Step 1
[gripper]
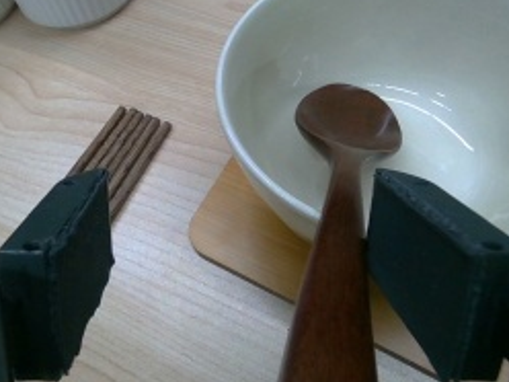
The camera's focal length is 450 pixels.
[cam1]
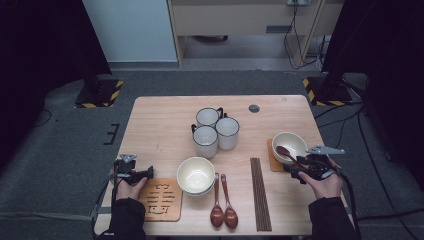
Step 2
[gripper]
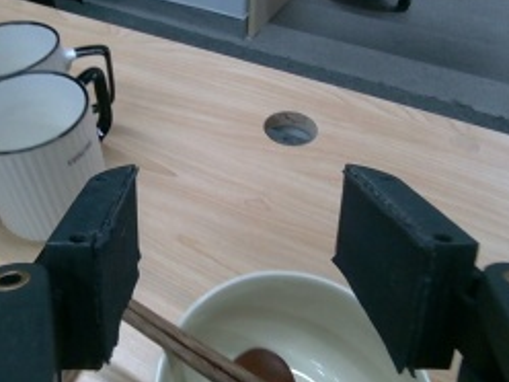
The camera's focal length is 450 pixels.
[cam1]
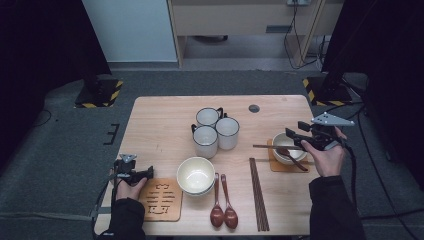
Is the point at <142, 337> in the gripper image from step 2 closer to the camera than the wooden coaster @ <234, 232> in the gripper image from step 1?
no

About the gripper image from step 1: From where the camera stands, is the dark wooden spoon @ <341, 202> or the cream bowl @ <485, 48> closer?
the dark wooden spoon

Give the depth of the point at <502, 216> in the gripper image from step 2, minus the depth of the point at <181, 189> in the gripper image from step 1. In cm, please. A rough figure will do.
16 centimetres

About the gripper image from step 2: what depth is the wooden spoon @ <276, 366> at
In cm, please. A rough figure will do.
25 centimetres

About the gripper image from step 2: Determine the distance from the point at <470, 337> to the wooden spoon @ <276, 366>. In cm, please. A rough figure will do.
19 centimetres

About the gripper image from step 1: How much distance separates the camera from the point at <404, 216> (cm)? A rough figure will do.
9 centimetres

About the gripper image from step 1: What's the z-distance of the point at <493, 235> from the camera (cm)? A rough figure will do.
7 centimetres

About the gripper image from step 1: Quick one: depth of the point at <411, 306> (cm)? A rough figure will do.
9 centimetres

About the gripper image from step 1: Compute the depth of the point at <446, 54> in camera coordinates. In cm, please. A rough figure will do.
19 centimetres

